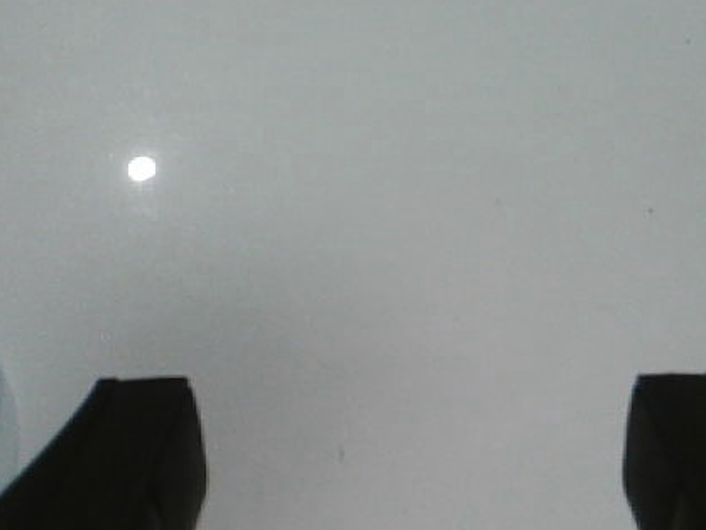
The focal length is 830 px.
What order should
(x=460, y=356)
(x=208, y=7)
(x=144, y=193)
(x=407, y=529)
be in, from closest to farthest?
(x=407, y=529) < (x=460, y=356) < (x=144, y=193) < (x=208, y=7)

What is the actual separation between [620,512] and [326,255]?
0.220m

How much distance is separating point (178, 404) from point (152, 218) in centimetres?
42.5

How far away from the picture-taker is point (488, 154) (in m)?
0.537

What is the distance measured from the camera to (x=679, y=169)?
0.535 metres

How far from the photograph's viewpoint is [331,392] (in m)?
0.478

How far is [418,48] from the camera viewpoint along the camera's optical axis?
0.567 m

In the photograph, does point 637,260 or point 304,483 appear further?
point 637,260

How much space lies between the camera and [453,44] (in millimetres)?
569

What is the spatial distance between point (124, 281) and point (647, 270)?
1.041ft

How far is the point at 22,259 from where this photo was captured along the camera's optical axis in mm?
506

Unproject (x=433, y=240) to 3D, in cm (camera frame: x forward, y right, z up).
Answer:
(51.4, 5.0, 1.5)

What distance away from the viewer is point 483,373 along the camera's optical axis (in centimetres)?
48.4

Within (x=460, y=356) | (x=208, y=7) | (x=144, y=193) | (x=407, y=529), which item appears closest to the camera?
(x=407, y=529)

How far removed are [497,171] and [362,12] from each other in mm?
153

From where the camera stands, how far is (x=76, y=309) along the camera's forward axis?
0.495 m

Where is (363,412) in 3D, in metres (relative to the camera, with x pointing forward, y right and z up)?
(0.474, 0.006, -0.083)

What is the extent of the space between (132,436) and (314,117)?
1.509ft

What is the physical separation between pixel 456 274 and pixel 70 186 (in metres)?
0.245

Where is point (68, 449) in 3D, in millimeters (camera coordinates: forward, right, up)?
(99, -32, -21)

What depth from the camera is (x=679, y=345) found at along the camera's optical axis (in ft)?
1.612

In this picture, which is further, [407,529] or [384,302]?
[384,302]
